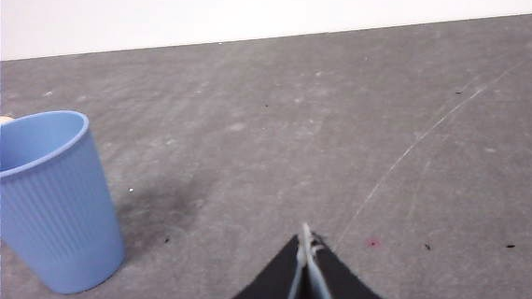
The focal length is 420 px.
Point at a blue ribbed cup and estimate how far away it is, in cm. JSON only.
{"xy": [59, 221], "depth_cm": 25.6}
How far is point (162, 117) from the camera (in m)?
0.52
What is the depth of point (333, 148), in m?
0.41
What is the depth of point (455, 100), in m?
0.46
